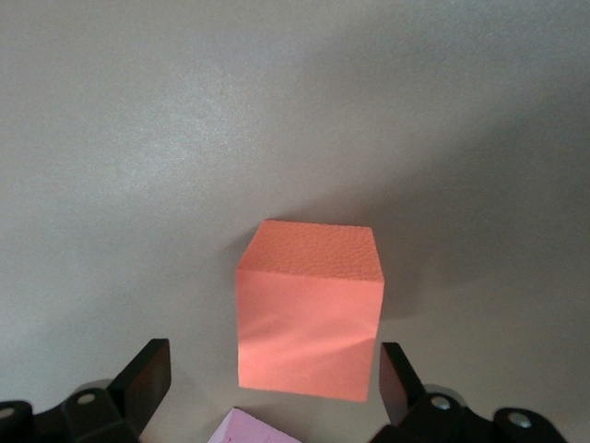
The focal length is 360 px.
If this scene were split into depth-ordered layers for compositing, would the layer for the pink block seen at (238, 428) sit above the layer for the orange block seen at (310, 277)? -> No
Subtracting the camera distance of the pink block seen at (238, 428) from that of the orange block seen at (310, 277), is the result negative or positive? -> Negative
